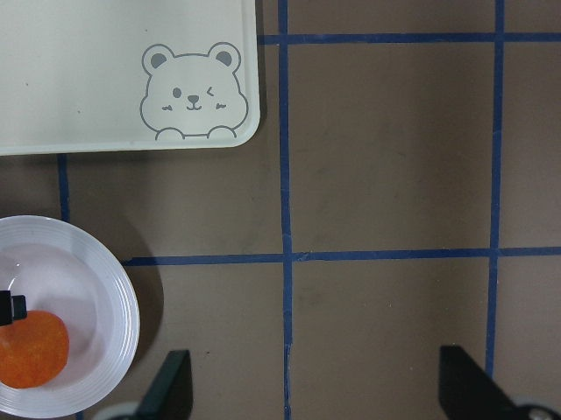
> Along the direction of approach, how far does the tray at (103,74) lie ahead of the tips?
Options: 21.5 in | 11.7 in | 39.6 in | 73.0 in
11.7 in
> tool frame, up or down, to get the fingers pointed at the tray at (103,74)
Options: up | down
up
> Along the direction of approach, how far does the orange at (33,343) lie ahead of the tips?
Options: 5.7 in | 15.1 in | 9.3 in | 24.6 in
9.3 in
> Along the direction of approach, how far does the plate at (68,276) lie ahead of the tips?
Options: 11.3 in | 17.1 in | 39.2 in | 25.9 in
11.3 in
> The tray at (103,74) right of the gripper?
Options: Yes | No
No
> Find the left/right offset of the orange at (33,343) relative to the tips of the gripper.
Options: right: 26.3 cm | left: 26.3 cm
left: 26.3 cm
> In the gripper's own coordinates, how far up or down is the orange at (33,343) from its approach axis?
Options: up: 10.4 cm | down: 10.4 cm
down: 10.4 cm
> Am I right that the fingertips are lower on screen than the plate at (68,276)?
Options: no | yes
yes
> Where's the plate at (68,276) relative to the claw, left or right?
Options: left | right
left
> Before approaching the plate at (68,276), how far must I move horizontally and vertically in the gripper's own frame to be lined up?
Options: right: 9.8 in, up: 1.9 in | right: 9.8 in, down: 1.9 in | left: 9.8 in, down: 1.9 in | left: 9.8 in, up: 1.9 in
left: 9.8 in, down: 1.9 in
